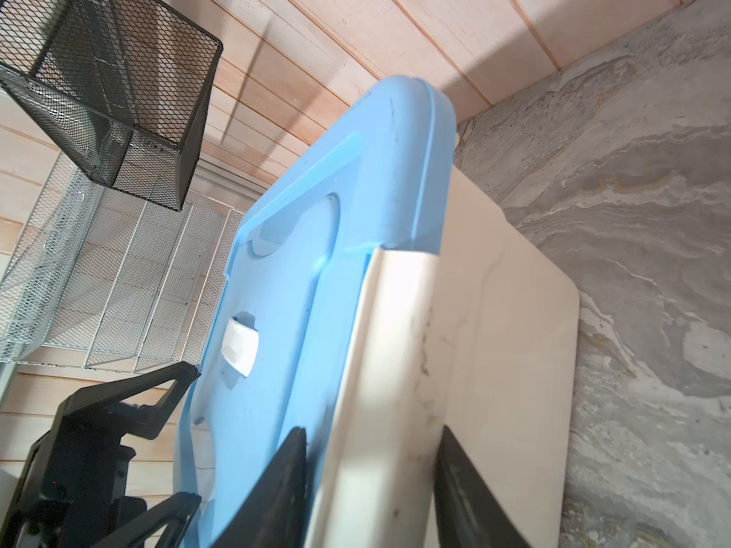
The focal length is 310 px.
The distance between the camera and the white latch at <397, 355> comes out to 81mm.
From where the picture was taken, the surface at <246, 448> is about 142mm away.
The picture puts the surface at <716, 262> at a depth of 153mm.
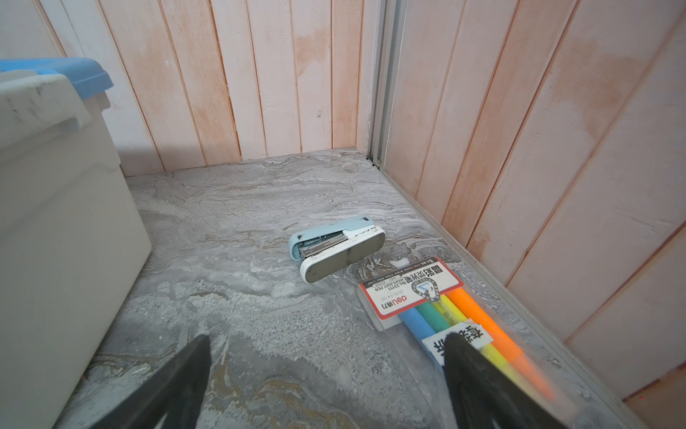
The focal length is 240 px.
The distance between the camera and the pale blue stapler at <336, 247> comes out to 247mm.
From where the picture was taken, the surface at <370, 369> is about 185mm away.
The picture puts the highlighter pack at <445, 308> at a depth of 206mm.
